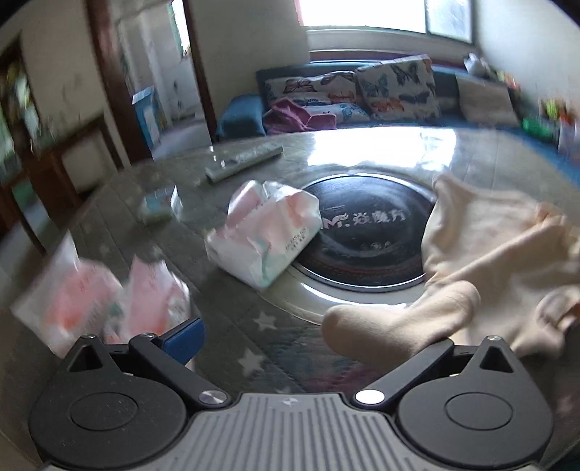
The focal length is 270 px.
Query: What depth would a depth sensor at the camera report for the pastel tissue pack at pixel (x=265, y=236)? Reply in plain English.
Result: The range from the camera to the pastel tissue pack at pixel (x=265, y=236) is 24.6 cm.
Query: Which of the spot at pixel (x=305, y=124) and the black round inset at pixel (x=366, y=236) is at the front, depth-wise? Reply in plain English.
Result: Depth-wise, of the spot at pixel (x=305, y=124) and the black round inset at pixel (x=366, y=236), the nearer is the black round inset at pixel (x=366, y=236).
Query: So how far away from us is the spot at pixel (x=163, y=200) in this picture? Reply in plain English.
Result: The camera's distance to the spot at pixel (x=163, y=200) comes out to 39.6 cm.
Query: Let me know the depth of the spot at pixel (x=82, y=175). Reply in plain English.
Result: The camera sees the spot at pixel (x=82, y=175) at a depth of 184.6 cm.
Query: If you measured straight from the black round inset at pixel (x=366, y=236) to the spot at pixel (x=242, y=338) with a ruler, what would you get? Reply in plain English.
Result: A straight line from the black round inset at pixel (x=366, y=236) to the spot at pixel (x=242, y=338) would be 18.7 cm long.
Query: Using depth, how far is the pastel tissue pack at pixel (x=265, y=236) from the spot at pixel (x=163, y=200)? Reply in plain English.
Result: In the real scene, the pastel tissue pack at pixel (x=265, y=236) and the spot at pixel (x=163, y=200) are separated by 24.7 cm, point to point.
